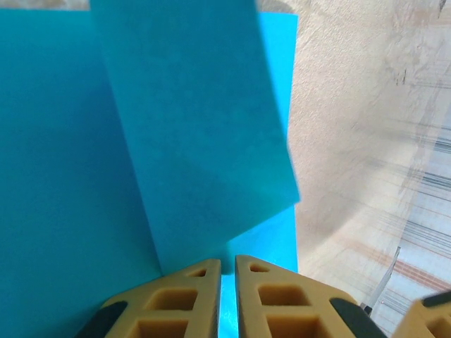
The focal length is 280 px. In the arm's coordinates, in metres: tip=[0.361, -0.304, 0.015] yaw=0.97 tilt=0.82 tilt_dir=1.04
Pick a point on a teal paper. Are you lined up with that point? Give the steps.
Teal paper: at (185, 61)
Spot straight below the gripper: (225, 267)
Offset right in the picture ≈ -0.014 m
Offset up in the picture ≈ 0.067 m
Picture right, in the arm's axes = (cos(yaw), sin(yaw)) = (cos(0.97), sin(0.97)) = (0.565, 0.825)
Picture up, in the arm's axes = (-sin(yaw), cos(yaw)) = (-0.825, 0.565)
Move = offset right · picture right + offset up · picture up = -0.014 · (0.565, 0.825) + 0.067 · (-0.825, 0.565) = (-0.063, 0.026) m
Target = tip + move = (0.361, -0.304) + (-0.063, 0.026) = (0.298, -0.278) m
Length of the move = √((-0.063)² + 0.026²) = 0.068 m
Lined up (within 0.02 m)? 0.068 ≥ 0.02, so no
